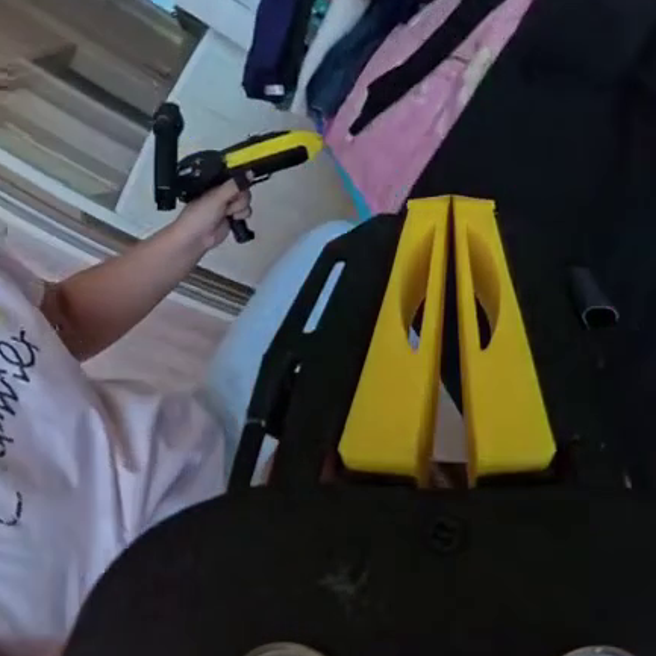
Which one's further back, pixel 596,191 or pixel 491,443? Between pixel 491,443 and pixel 596,191, the one that lies farther from the camera is pixel 596,191.
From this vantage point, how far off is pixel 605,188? In this image, the depth of pixel 605,188 is roughly 31.6 centimetres.
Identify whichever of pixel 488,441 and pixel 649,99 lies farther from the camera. Looking at pixel 488,441 and pixel 649,99, the one further back is pixel 649,99.
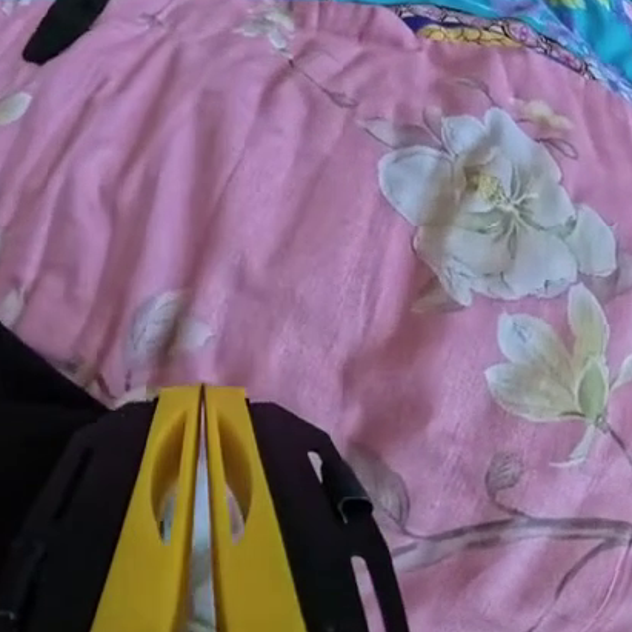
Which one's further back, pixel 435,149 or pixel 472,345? Between pixel 472,345 and pixel 435,149, the one that lies farther from the camera is pixel 435,149.
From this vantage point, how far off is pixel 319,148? In this image, the depth of pixel 319,148 is roughly 34.3 centimetres.
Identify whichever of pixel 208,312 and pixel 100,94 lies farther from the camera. Looking at pixel 208,312 and pixel 100,94, the one further back is pixel 100,94.
